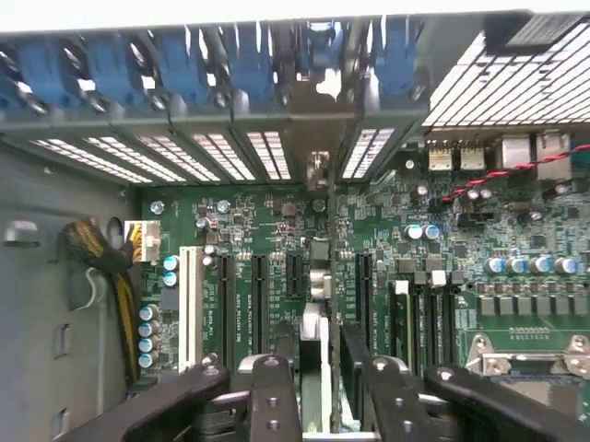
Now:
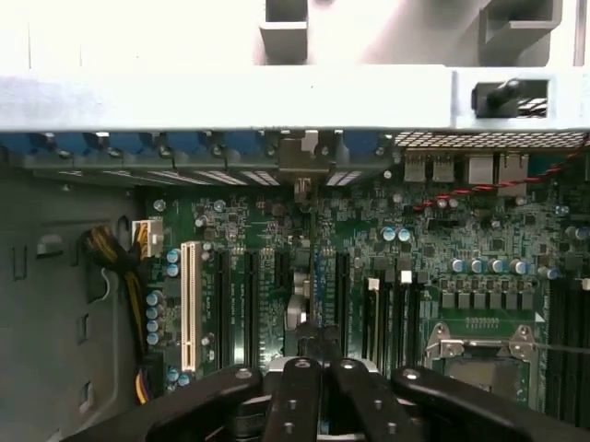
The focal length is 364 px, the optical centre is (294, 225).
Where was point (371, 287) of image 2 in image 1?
[398, 291]
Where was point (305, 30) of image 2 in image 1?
hidden
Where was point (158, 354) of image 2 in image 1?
[151, 378]
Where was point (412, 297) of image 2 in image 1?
[446, 303]
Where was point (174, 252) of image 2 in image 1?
[172, 259]
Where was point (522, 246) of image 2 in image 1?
[566, 242]
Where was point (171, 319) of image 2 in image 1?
[167, 338]
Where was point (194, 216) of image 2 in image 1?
[195, 219]
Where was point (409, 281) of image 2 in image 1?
[443, 282]
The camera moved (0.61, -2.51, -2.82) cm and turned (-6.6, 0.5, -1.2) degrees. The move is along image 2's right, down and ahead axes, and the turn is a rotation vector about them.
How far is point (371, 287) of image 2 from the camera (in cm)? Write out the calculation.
Match in image 1: (398, 291)
Lens distortion: small
Without the rotation = (398, 291) rotated by (6.6, -0.5, 1.2) degrees = (392, 250)
Disparity in y = 250 - 287 = -37 px
Pixels from centre = 250 - 225 = 25 px
Depth = (focal length × move down - pixels from centre × move ahead) / disparity = (364 × (-2.51) - 25 × (-2.82)) / (-37) = (-913.64 - (-70.5)) / (-37) = -843.14 / (-37) = 22.8 cm
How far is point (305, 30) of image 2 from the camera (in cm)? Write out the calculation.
Match in image 1: hidden, so can't triangulate
Estimated depth ≈ 22.3 cm
